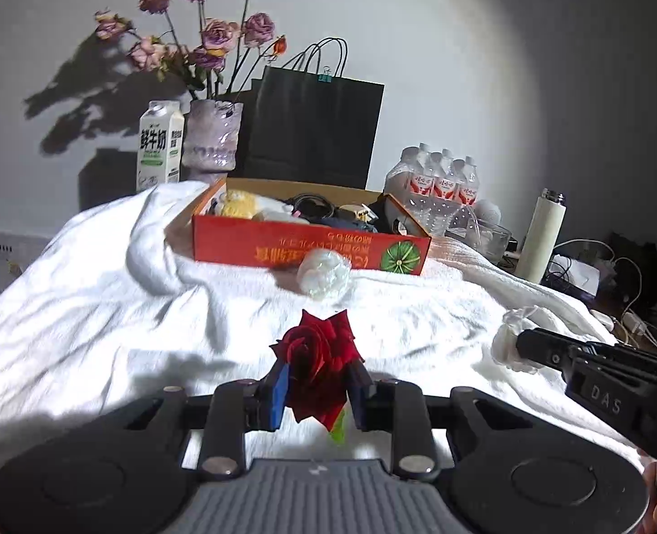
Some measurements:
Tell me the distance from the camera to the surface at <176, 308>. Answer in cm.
~28.3 centimeters
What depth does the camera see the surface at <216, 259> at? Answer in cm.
~43.9 centimeters
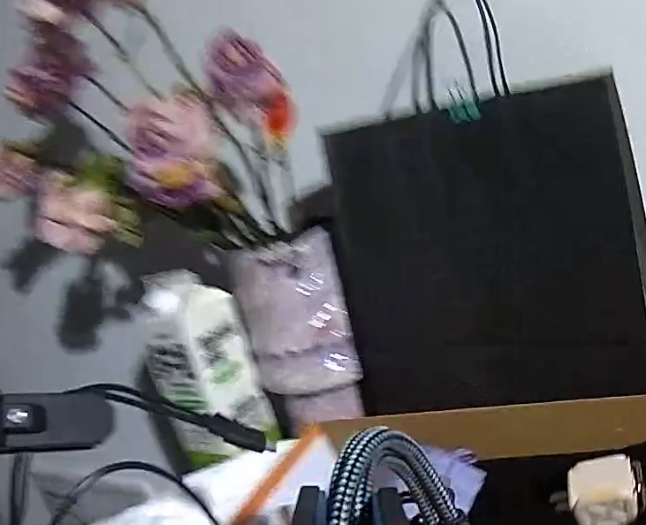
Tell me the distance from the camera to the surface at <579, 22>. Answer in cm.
~49.9 centimeters
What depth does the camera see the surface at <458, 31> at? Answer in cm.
~55.9 centimeters
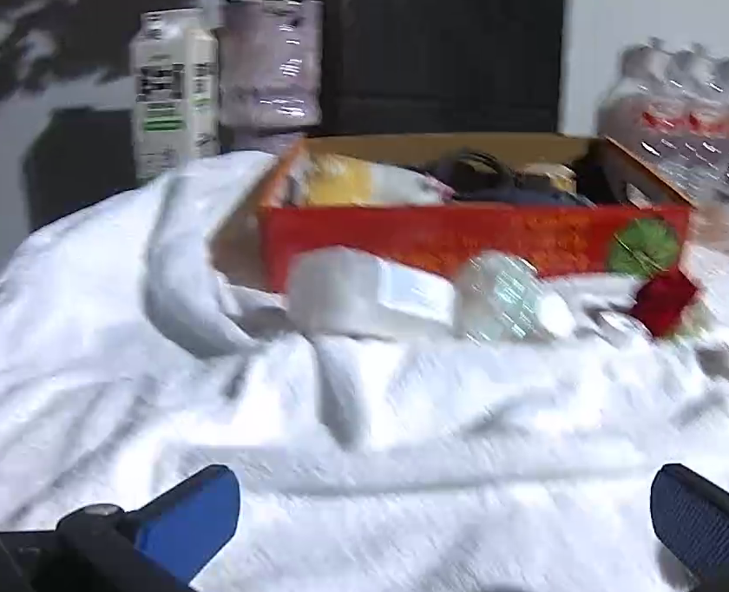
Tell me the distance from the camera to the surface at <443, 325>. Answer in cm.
~37.1 centimeters
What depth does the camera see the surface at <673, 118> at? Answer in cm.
~72.4 centimeters
